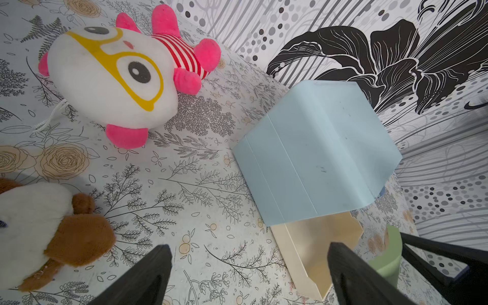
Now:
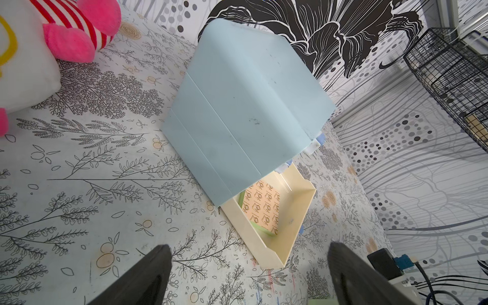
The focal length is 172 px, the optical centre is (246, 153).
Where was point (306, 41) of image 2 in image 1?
[376, 75]
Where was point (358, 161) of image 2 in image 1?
[419, 207]
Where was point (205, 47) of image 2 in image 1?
[290, 103]
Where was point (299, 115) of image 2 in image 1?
[365, 171]
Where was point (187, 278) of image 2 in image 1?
[236, 281]
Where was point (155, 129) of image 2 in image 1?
[227, 147]
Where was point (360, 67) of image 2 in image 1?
[437, 105]
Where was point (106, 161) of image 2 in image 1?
[192, 170]
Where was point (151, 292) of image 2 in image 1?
on the gripper
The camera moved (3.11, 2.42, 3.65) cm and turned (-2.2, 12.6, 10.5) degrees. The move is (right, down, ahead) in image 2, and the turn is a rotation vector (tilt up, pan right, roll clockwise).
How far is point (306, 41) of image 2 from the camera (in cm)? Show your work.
In image 1: (376, 75)
Lens distortion: small, but non-square pixels can throw off triangulation
Estimated depth ≈ 48.5 cm
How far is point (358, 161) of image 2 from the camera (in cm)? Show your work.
In image 1: (419, 207)
Lens distortion: small
Corrected for the turn = (419, 207) rotated by (2.2, -12.6, -10.5) degrees = (360, 168)
Shift in y = 168 − 161 = 7 px, too small to triangulate
Estimated depth ≈ 74.2 cm
